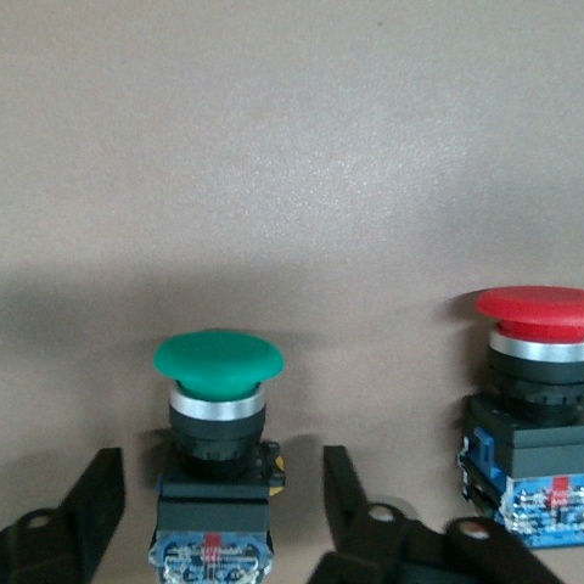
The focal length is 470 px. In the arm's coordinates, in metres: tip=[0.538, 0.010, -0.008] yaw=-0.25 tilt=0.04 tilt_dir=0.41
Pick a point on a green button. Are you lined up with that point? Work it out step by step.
Green button: pixel (217, 439)
Going straight down, the gripper lands at: (222, 465)
Offset right in the picture: about 0.000 m
Offset up in the picture: about 0.022 m
Picture right, in the arm's axes = (cos(yaw), sin(yaw)) = (cos(-0.25), sin(-0.25)) = (0.969, -0.247)
Picture up, in the arm's axes = (-sin(yaw), cos(yaw)) = (0.247, 0.969)
Move = offset right * picture right + offset up * picture up = 0.000 * (0.969, -0.247) + 0.022 * (0.247, 0.969) = (0.005, 0.021) m
Goal = tip + move = (0.538, 0.010) + (0.005, 0.021) = (0.543, 0.031) m
Distance to move = sqrt(0.005^2 + 0.021^2) = 0.022 m
Lined up (within 0.02 m)? 0.022 >= 0.02, so no
